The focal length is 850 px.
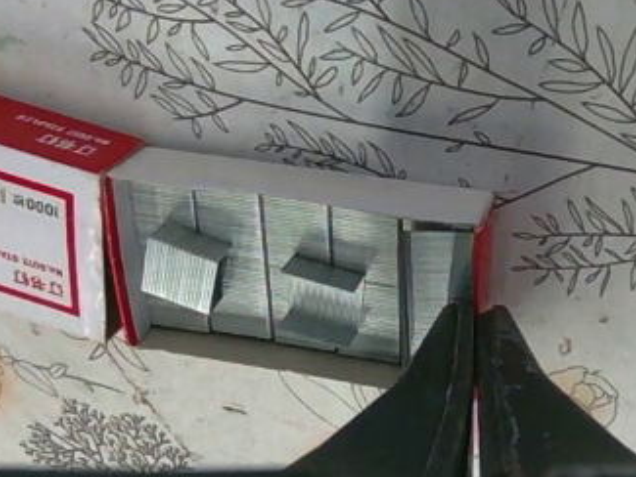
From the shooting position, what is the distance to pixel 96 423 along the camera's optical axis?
0.208m

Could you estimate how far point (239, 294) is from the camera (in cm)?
16.2

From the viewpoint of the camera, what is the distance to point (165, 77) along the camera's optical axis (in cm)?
15.7

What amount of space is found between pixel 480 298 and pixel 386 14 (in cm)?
5.0

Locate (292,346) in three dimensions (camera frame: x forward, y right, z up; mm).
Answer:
(165, -4, -21)

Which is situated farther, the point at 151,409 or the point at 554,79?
the point at 151,409

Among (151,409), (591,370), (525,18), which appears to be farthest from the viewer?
(151,409)

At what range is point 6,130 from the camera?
0.163 metres

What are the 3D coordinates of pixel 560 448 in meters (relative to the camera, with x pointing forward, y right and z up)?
(0.082, 0.024, -0.021)

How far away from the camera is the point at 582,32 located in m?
0.124

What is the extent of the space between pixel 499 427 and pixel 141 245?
93 mm

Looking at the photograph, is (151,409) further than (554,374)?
Yes

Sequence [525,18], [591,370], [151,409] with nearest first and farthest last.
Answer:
1. [525,18]
2. [591,370]
3. [151,409]

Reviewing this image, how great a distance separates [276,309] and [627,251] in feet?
0.212

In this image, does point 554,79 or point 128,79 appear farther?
point 128,79

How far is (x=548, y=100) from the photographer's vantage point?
131 millimetres

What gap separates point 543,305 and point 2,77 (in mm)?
110

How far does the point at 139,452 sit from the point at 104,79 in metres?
0.091

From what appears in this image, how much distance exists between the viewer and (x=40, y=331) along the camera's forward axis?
0.201m

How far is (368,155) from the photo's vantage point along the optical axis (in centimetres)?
14.8

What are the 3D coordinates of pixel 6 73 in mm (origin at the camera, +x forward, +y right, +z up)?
(171, -57, 31)

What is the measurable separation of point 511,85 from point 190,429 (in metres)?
0.110

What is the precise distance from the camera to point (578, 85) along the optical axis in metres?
0.128
